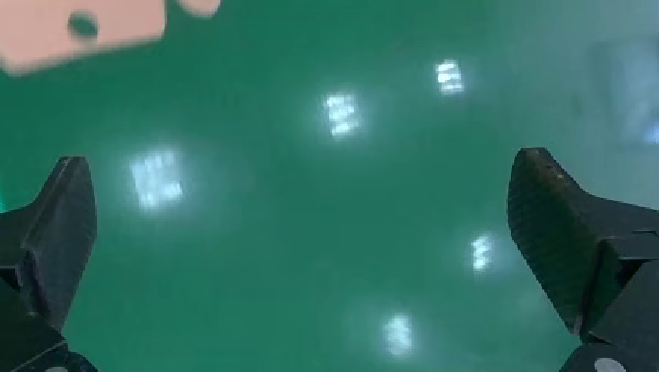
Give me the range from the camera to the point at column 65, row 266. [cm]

Along the camera's viewing axis, the point at column 65, row 266 is 12.4 cm out.

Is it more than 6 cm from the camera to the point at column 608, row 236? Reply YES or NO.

YES.

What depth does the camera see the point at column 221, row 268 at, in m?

The range from the camera to the point at column 221, row 268 is 0.621 m.

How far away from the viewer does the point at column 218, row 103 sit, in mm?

From where the picture was taken, the point at column 218, row 103 is about 619 mm away.

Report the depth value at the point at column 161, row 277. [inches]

Along the camera's viewing axis, the point at column 161, row 277 is 22.3 in out.

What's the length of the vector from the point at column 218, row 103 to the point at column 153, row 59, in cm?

The actual distance between the point at column 218, row 103 and the point at column 153, row 59 is close to 8.3 cm.

